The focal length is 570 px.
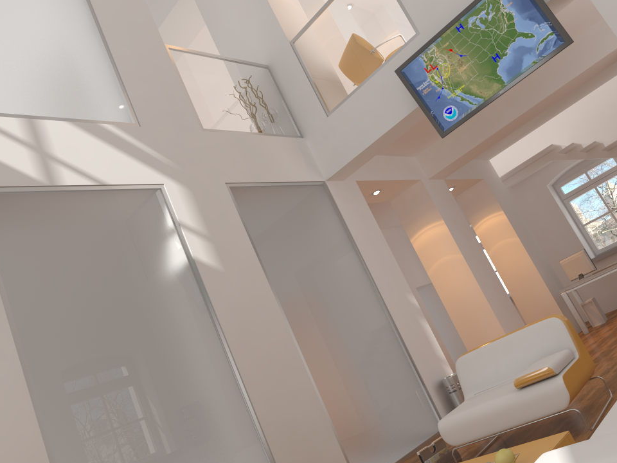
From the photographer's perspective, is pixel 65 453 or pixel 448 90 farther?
pixel 448 90

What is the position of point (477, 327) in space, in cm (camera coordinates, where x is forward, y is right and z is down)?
(797, 235, 134)

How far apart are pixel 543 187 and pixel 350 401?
782 cm

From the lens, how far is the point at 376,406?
5.36 metres

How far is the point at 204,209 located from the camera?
5.10 m

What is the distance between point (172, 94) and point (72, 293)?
2.47m

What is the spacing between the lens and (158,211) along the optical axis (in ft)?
15.6

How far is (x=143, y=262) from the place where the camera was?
4.41 meters

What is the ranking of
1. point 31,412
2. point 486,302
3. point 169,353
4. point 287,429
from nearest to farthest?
1. point 31,412
2. point 169,353
3. point 287,429
4. point 486,302

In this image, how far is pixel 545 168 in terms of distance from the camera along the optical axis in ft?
36.8

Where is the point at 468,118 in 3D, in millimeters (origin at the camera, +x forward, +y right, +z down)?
(5392, 1506, -1064)

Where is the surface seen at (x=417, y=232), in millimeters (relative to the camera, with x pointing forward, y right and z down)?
(8465, 1613, 14)

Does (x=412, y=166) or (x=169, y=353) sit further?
(x=412, y=166)

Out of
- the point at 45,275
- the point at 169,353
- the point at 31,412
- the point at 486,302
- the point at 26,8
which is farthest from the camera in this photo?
the point at 486,302

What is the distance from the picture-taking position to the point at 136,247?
444cm

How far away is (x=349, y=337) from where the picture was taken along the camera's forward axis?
559 centimetres

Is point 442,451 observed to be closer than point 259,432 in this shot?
Yes

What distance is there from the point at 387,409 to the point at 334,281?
134cm

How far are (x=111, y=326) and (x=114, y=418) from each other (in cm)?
63

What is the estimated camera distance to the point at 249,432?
14.1 feet

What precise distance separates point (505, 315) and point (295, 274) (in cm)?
386

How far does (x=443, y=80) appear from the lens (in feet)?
17.8

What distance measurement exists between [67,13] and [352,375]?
4253 millimetres
